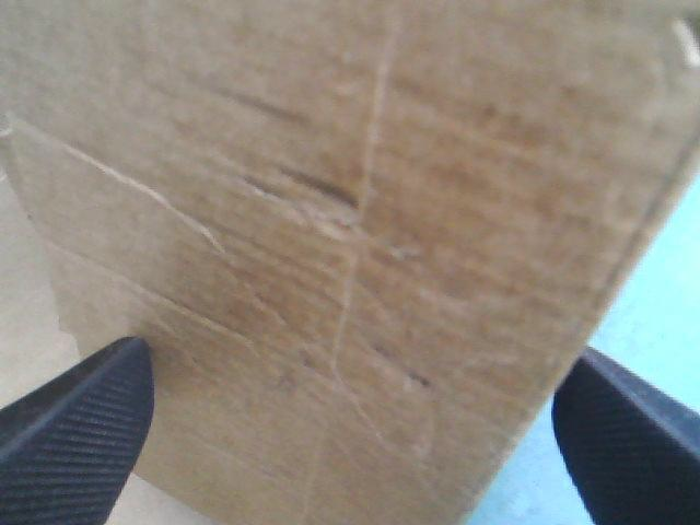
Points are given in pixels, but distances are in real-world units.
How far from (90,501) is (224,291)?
4.4 cm

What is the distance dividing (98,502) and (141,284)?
0.133ft

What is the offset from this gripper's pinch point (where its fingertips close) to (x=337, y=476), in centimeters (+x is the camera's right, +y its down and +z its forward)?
(-0.4, 2.2, 0.2)

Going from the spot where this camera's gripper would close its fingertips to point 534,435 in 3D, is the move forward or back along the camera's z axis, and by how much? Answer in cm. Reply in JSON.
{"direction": "forward", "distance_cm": 8.9}

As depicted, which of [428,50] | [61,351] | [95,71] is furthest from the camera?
[61,351]

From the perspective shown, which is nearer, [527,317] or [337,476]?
[527,317]

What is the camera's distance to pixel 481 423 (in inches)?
3.73

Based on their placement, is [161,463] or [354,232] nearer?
[354,232]

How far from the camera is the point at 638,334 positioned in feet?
0.759

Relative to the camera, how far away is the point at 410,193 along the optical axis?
0.244ft

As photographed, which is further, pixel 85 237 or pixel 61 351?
pixel 61 351

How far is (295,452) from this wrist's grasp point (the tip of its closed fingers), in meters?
0.022

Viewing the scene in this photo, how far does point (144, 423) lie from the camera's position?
0.118 m

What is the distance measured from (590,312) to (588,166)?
2.2 cm

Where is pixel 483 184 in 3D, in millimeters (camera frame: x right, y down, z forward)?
(17, -7, 70)

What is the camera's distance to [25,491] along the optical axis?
3.05 inches

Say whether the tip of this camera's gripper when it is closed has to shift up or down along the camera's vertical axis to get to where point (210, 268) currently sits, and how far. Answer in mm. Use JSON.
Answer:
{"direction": "up", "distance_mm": 26}

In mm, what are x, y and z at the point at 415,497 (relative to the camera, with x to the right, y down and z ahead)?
(14, 56, 117)

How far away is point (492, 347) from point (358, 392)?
3.1 centimetres

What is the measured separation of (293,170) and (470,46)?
0.031m

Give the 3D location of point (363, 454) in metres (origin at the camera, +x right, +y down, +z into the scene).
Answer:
(0.003, 0.046, 0.115)

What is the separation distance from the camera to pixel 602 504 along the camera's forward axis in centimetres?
10.2

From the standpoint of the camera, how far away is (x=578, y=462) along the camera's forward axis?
0.111 metres

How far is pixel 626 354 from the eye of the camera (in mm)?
227

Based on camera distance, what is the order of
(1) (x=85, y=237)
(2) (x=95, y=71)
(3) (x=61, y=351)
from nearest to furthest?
(2) (x=95, y=71) < (1) (x=85, y=237) < (3) (x=61, y=351)

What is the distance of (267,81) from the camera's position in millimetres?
73
